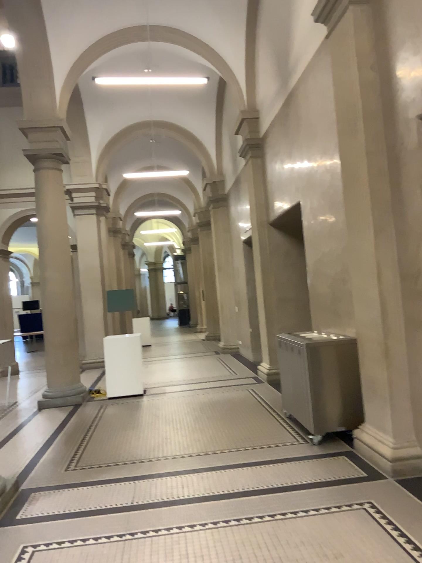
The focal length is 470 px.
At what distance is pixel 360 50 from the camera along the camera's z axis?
3969 mm

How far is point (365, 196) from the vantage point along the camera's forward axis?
402cm

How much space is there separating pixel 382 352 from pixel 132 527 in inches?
93.7

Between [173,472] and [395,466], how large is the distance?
187 centimetres

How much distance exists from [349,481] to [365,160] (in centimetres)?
263

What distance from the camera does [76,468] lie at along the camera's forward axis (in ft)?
14.4

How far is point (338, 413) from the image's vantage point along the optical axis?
177 inches

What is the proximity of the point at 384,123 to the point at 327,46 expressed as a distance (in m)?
1.23

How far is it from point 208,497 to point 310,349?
1.81 meters

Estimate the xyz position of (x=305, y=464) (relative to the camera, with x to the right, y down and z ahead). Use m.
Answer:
(0.85, 1.67, 4.16)

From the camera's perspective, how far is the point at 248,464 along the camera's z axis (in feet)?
14.0

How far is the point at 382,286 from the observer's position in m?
3.92

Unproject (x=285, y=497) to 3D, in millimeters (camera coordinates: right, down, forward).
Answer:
(569, 1667, 3529)

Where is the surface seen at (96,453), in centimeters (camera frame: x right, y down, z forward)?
(-114, 179, 474)

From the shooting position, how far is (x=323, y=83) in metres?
4.95

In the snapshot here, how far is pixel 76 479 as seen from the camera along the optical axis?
4152 millimetres

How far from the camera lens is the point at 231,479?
3951 millimetres
